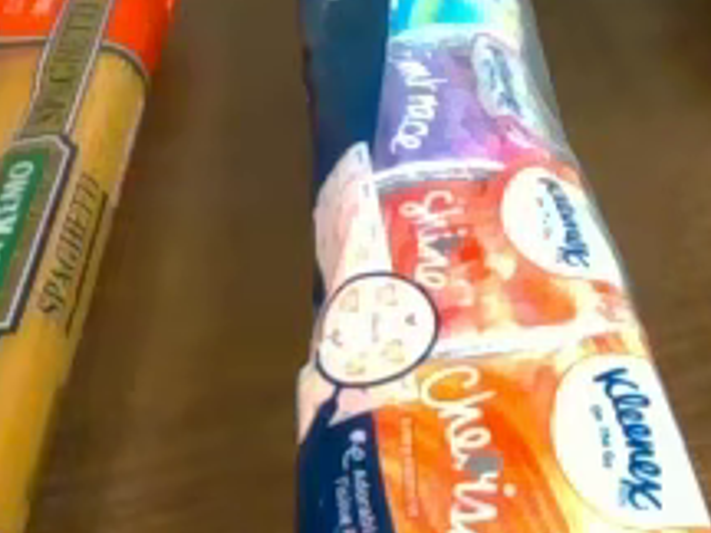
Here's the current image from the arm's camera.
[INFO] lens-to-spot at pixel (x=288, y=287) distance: 317 millimetres
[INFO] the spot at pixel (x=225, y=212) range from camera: 346 millimetres
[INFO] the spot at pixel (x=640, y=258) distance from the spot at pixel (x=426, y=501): 134 millimetres
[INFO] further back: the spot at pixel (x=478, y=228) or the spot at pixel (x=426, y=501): the spot at pixel (x=478, y=228)
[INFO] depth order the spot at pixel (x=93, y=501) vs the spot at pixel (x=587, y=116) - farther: the spot at pixel (x=587, y=116)
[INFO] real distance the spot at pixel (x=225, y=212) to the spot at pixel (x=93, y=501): 104 millimetres
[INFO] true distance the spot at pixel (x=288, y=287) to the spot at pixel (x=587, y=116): 115 millimetres
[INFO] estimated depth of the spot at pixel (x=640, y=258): 301 millimetres
